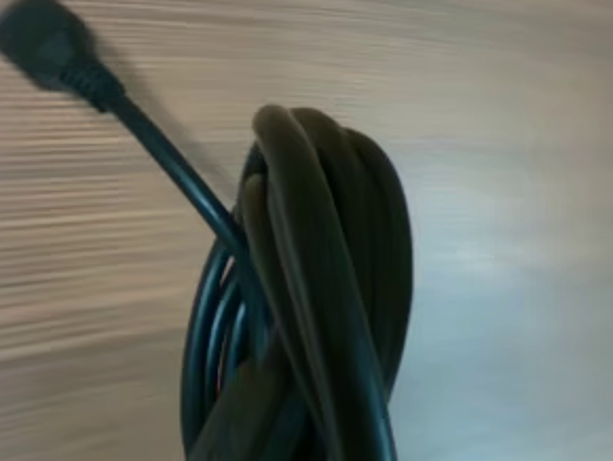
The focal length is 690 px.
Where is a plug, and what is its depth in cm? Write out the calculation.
Location: (39, 34)
Opposite edges: (35, 84), (85, 26)
Size in pixels = √((85 − 35)² + (84 − 26)²) = 77 px
Real size ≈ 2.3 cm
Depth = focal length × real size / size in pixels = 690 × 2.3 / 77 = 20.6 cm
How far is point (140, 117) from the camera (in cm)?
20.6
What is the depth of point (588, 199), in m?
0.34
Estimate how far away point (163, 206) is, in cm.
22.2
